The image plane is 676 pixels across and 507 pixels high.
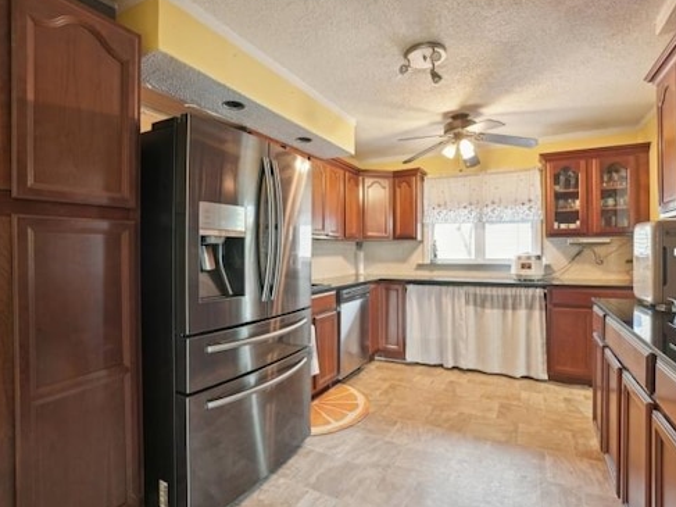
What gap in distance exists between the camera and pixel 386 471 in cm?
212

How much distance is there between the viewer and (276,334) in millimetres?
2086

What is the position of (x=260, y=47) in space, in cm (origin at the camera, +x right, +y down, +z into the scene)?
(-45, -119, 223)

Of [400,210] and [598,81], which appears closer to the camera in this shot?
[598,81]

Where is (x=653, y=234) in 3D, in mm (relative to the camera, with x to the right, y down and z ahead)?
(1703, -105, 2023)

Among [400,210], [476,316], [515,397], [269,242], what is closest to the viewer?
[269,242]

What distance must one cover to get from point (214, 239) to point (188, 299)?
0.34 m

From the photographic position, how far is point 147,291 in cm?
176

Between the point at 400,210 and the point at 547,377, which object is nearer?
the point at 547,377

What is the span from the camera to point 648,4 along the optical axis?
178cm

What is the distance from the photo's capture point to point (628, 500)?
163 centimetres

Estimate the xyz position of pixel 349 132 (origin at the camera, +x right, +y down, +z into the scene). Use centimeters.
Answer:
(10, -107, 338)

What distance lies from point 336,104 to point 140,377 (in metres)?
2.38

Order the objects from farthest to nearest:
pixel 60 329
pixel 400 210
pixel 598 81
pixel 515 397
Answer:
pixel 400 210
pixel 515 397
pixel 598 81
pixel 60 329

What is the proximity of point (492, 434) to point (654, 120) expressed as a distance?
9.69ft

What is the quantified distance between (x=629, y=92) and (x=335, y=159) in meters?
2.54

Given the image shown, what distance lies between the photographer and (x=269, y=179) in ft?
6.71

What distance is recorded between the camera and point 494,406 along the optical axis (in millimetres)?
2957

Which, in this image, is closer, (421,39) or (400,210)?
(421,39)

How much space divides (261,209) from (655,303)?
2133mm

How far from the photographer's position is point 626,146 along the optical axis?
11.2 feet

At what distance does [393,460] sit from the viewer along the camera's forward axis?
223 centimetres

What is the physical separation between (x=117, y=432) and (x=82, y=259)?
0.74 metres
